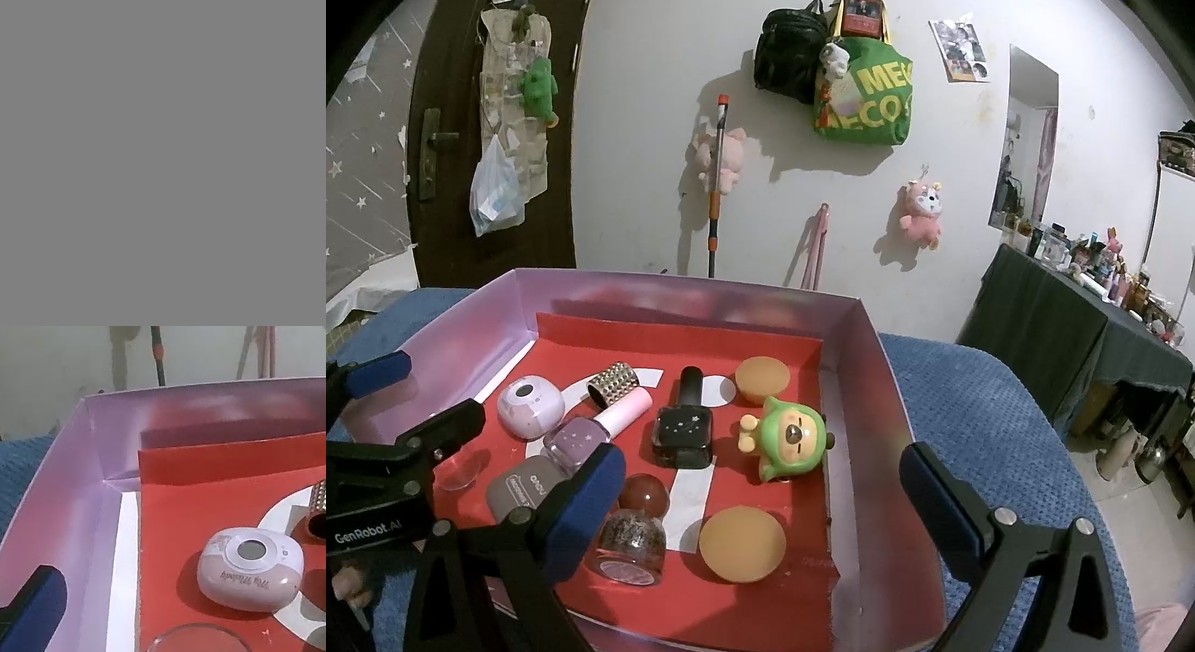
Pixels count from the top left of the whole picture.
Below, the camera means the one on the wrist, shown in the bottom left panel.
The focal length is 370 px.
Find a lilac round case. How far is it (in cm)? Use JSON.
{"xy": [250, 569], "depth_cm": 16.3}
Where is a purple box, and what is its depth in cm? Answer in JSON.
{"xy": [38, 542], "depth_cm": 14.8}
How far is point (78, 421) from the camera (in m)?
0.217
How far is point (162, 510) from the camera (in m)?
0.236
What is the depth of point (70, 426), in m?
0.203
